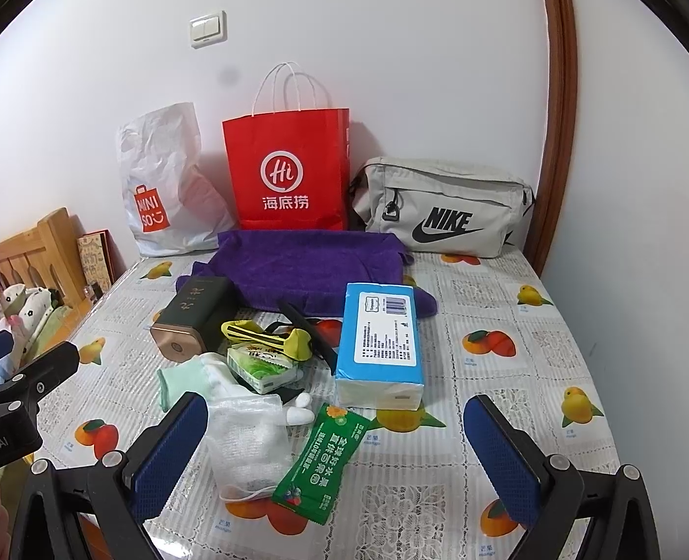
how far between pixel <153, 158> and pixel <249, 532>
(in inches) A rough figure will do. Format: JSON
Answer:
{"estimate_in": 24}
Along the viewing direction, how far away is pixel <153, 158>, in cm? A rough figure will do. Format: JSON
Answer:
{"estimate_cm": 46}
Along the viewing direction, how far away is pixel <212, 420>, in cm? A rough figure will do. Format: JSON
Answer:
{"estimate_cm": 26}
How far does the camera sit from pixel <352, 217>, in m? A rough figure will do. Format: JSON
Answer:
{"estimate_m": 0.66}
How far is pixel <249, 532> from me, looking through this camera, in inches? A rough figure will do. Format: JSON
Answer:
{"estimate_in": 7}
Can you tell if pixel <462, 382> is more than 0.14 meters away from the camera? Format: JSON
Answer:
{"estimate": true}
